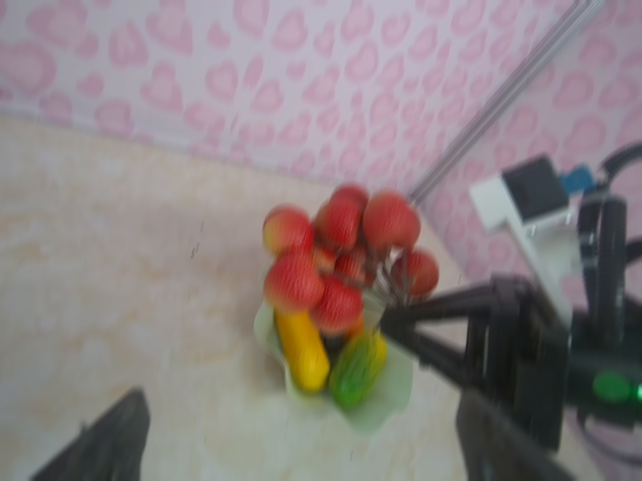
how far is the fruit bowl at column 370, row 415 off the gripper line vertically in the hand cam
0.248 metres down
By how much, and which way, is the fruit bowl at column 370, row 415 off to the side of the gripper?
0.080 metres to the right
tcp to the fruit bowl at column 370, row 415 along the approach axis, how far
about 0.167 metres
